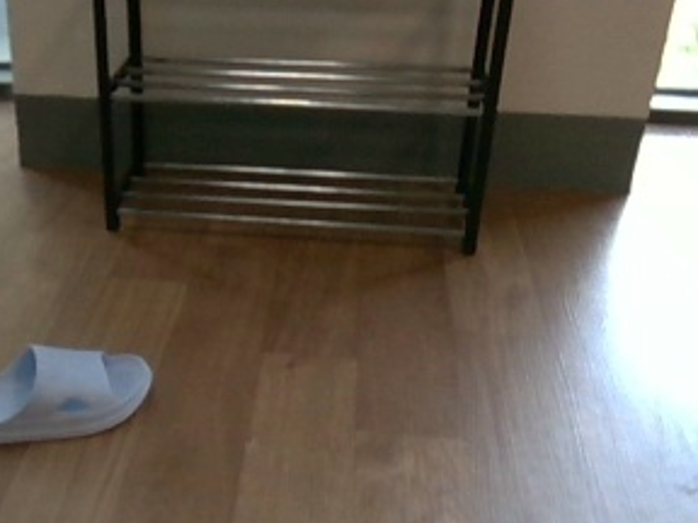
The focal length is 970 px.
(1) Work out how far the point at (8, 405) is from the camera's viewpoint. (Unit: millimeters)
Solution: 903 mm.
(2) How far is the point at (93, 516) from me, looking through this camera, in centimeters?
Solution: 81.4 cm.
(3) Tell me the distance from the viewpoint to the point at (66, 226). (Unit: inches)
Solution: 53.2 in.
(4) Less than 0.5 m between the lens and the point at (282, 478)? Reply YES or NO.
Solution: NO.
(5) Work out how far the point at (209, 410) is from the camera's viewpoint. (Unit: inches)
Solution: 38.4 in.
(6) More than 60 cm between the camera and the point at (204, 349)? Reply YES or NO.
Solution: YES.
